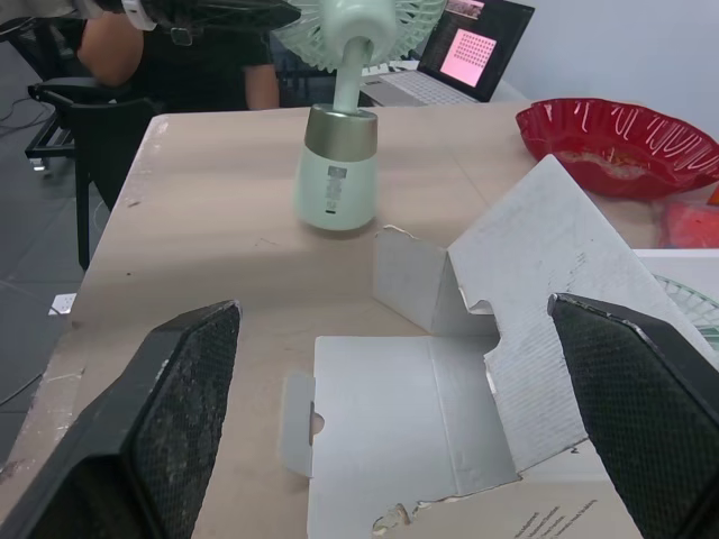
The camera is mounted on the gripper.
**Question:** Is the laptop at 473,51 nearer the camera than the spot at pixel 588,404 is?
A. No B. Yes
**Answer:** A.

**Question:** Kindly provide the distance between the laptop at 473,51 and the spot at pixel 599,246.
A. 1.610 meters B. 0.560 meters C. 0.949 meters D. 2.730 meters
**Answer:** C.

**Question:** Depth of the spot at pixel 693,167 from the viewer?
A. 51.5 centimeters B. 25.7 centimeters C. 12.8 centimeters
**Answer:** A.

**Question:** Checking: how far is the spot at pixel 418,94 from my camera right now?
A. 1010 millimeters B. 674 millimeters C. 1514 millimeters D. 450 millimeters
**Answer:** A.

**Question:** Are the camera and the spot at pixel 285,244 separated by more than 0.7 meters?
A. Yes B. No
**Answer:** B.

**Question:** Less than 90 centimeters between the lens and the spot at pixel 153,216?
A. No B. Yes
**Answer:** B.

